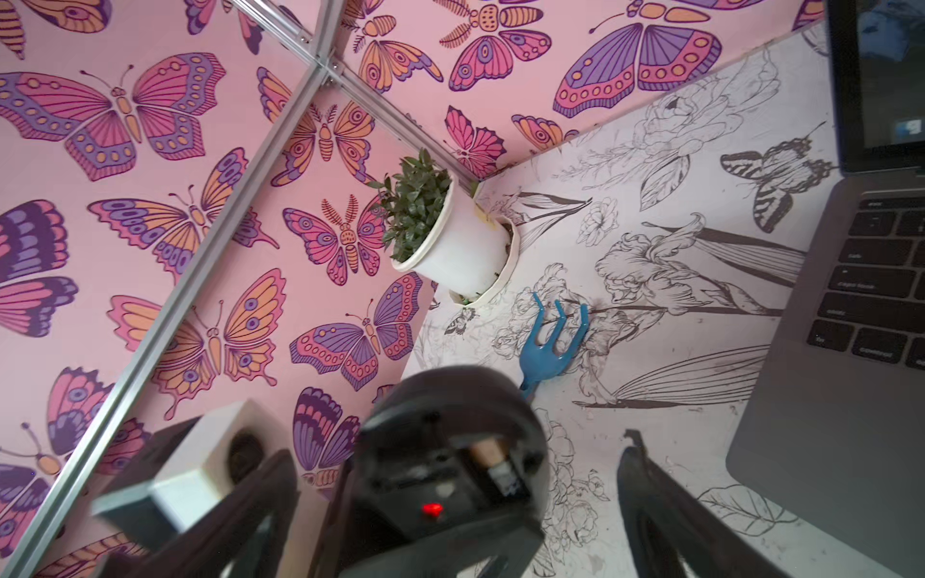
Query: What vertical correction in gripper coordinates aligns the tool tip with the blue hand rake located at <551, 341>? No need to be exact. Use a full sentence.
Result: For the arm to point straight at the blue hand rake located at <551, 341>, its up/down shift in the tool frame is 137 mm down.
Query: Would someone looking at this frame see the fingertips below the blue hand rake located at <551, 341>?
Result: Yes.
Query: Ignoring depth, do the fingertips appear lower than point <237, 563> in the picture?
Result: No.
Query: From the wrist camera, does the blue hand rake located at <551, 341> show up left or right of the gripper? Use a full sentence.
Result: To grasp the blue hand rake located at <551, 341>, the jaws have to slide right.
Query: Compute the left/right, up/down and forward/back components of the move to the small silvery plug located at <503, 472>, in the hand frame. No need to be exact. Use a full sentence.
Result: For the jaws to reach the small silvery plug located at <503, 472>, they need to travel 14 mm right, 3 mm down and 1 mm forward.
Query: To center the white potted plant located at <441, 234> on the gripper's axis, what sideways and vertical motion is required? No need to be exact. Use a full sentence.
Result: In the gripper's own frame, pointing the fingers straight at the white potted plant located at <441, 234> calls for a shift of 21 mm left and 57 mm down.
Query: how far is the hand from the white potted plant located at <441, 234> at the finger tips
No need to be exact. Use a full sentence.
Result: The white potted plant located at <441, 234> is located 374 mm from the end effector's fingertips.
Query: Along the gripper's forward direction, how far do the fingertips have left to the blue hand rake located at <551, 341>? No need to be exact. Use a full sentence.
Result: The fingertips would draw level with the blue hand rake located at <551, 341> after a forward move of 250 mm.
